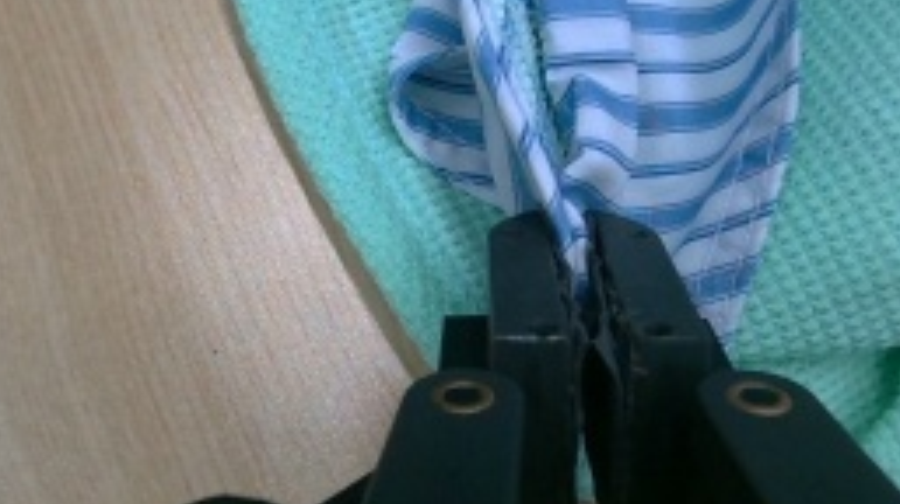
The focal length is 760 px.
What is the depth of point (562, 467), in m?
0.08
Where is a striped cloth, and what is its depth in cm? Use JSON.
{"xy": [593, 57], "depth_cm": 9.8}
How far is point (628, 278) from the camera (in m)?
0.08
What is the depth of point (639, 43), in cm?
11.9
